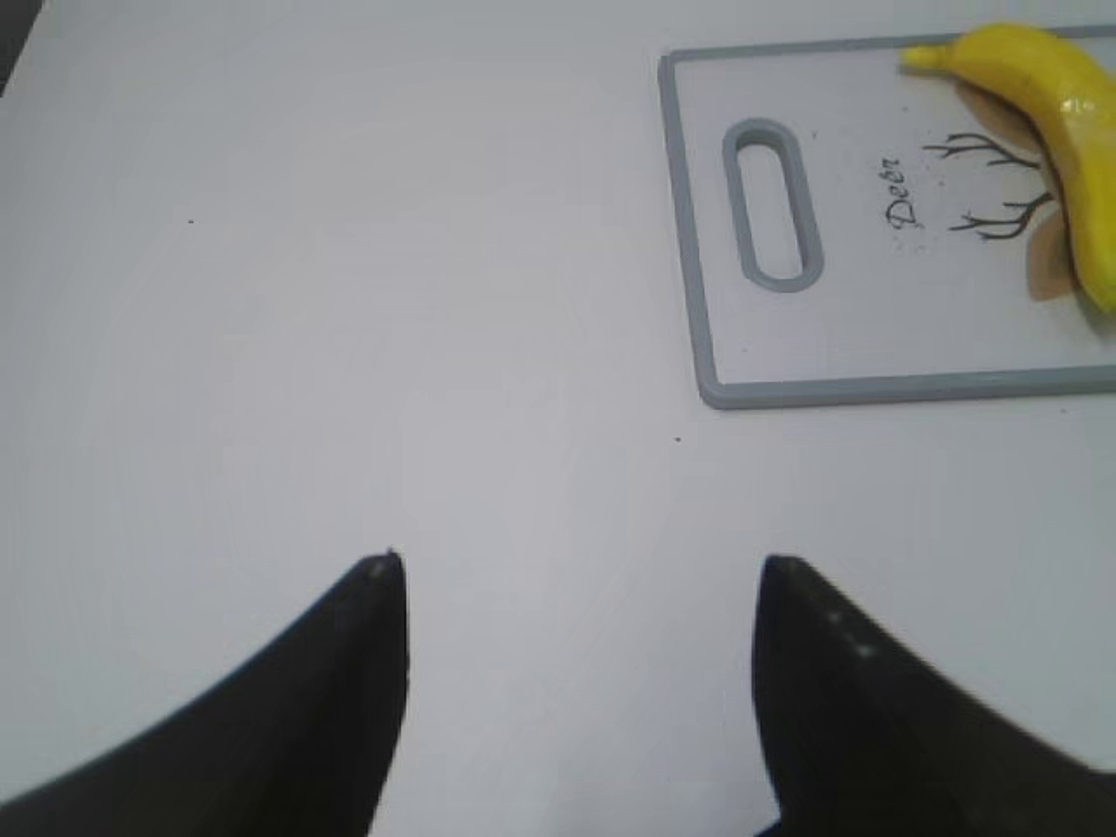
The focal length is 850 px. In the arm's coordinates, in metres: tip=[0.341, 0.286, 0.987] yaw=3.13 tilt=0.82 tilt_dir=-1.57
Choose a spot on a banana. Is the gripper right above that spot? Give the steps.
Banana: at (1024, 65)
Going straight down, the gripper lands at: (572, 751)
Gap right in the picture ≈ 0.225 m
Gap up in the picture ≈ 0.323 m
Picture right, in the arm's axes = (cos(yaw), sin(yaw)) = (cos(3.13), sin(3.13)) = (-1.000, 0.012)
Picture up, in the arm's axes = (-sin(yaw), cos(yaw)) = (-0.012, -1.000)
Move = gap right × picture right + gap up × picture up = 0.225 × (-1.000, 0.012) + 0.323 × (-0.012, -1.000) = (-0.229, -0.320) m
Target = tip + move = (0.341, 0.286) + (-0.229, -0.320) = (0.112, -0.034) m
Distance to move = √((-0.229)² + (-0.320)²) = 0.393 m
Lined up (within 0.02 m)? 0.393 ≥ 0.02, so no
